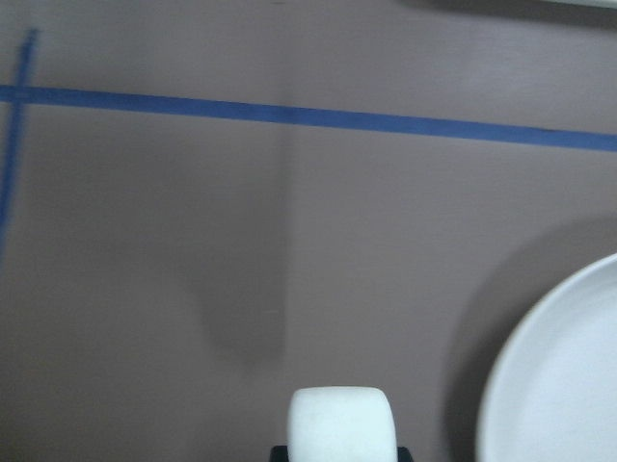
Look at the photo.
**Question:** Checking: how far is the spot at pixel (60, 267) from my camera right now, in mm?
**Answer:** 250 millimeters

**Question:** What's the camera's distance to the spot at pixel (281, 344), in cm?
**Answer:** 24.7 centimeters

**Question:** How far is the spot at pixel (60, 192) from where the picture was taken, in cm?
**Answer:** 25.2 centimeters

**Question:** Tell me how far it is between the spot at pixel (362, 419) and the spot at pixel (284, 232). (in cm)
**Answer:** 13.2 centimeters

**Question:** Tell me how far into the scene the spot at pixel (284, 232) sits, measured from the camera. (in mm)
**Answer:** 251 millimeters

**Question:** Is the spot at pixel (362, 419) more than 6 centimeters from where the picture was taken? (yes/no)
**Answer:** yes

